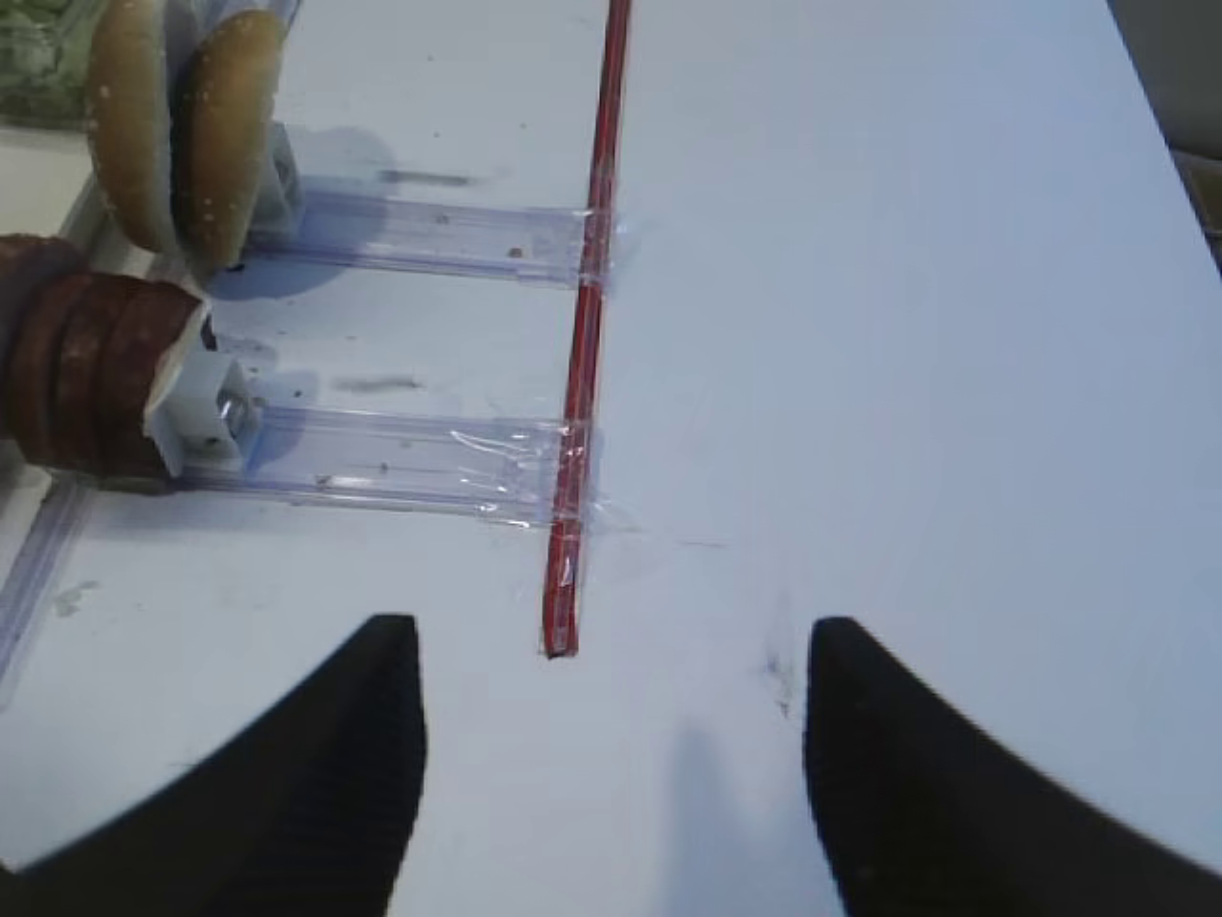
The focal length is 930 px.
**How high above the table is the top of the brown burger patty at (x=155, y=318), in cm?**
approx. 5.7 cm

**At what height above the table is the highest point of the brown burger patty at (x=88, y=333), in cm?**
approx. 6.1 cm

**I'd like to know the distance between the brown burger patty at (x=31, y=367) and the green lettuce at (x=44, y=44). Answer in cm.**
approx. 19.3 cm

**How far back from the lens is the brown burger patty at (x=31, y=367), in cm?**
approx. 27.1 cm

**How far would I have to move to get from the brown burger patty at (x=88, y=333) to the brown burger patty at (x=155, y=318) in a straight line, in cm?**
approx. 1.9 cm

